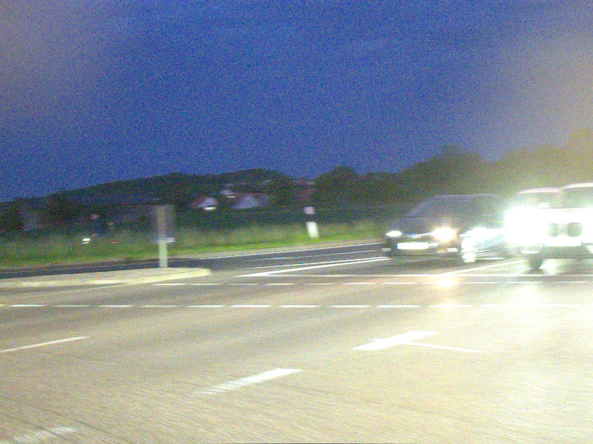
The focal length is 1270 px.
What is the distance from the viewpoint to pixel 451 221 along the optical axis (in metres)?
26.2

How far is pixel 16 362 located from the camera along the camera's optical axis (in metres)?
12.6

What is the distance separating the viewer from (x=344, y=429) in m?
8.47

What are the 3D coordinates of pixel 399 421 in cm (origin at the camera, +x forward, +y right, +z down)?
(869, 70, 136)

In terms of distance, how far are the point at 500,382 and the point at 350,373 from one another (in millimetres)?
1358

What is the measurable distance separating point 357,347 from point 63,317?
5.37 meters

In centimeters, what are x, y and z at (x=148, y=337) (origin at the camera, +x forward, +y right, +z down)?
(1436, -168, 129)

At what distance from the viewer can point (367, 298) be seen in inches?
730

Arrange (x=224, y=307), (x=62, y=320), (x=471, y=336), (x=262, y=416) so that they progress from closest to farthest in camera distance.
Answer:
(x=262, y=416) < (x=471, y=336) < (x=62, y=320) < (x=224, y=307)

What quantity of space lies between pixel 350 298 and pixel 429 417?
31.9 feet

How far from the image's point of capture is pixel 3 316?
17307 mm

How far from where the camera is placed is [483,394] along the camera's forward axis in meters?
9.75

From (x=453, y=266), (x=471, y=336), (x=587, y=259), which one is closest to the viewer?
(x=471, y=336)

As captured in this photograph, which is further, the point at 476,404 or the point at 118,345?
the point at 118,345

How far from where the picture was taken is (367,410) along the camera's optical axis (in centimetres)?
921

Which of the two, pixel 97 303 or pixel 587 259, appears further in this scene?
pixel 587 259

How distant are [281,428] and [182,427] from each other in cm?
68

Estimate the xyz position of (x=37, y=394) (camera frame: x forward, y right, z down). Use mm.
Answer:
(10473, -2132, 1416)

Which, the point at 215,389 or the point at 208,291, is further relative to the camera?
the point at 208,291

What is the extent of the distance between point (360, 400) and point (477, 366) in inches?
74.3

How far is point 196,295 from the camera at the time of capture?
1995 cm

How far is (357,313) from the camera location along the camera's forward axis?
16.5 m

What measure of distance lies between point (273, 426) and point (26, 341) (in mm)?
6272
